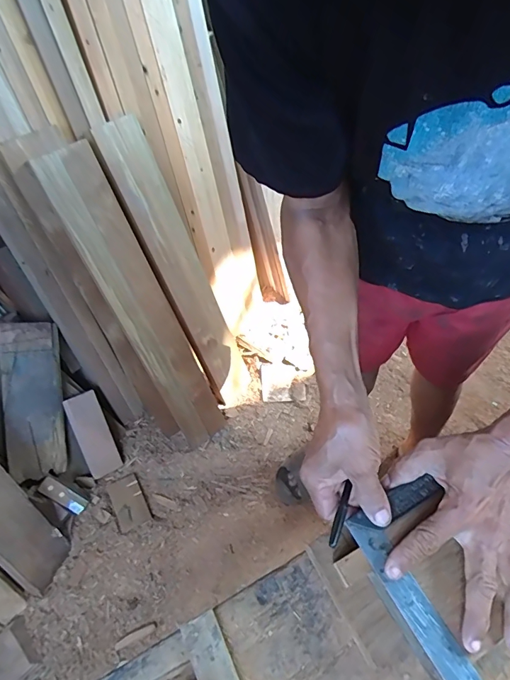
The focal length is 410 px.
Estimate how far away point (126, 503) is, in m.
1.05
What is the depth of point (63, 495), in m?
1.01
